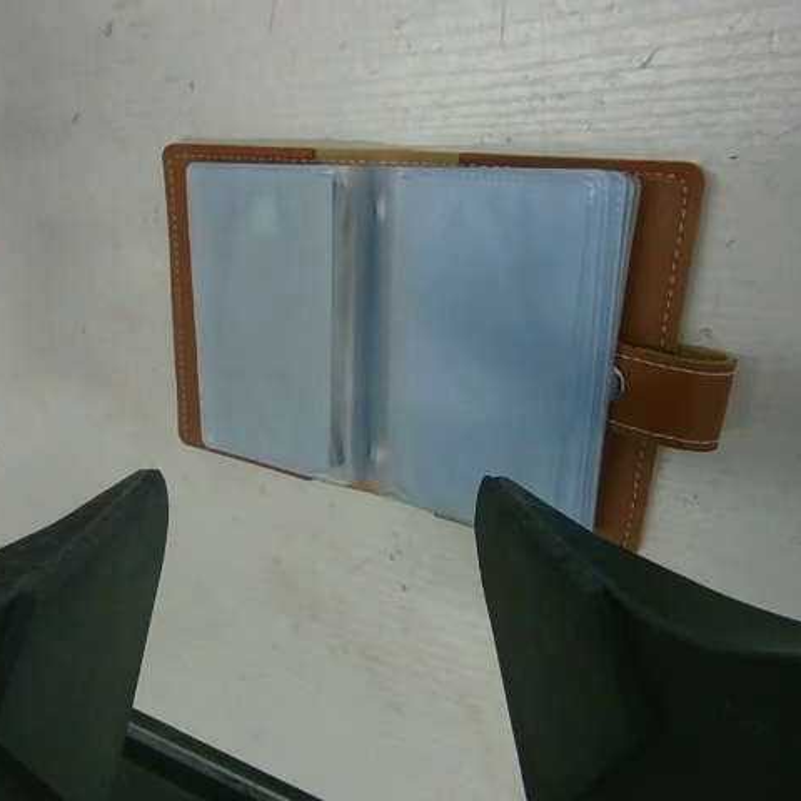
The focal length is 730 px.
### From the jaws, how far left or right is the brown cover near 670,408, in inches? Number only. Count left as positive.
-3.2

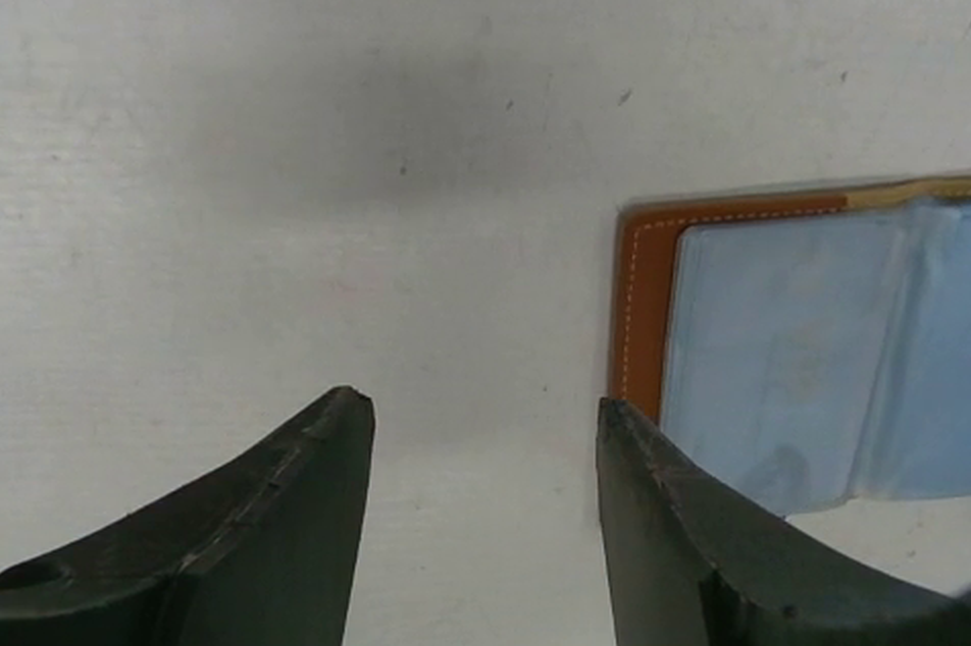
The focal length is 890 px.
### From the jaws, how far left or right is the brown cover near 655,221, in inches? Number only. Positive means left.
-1.6

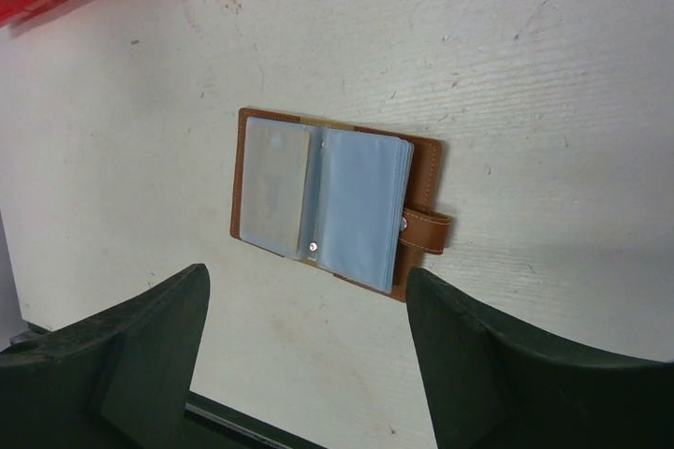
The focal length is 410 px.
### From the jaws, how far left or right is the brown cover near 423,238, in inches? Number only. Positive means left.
-2.6

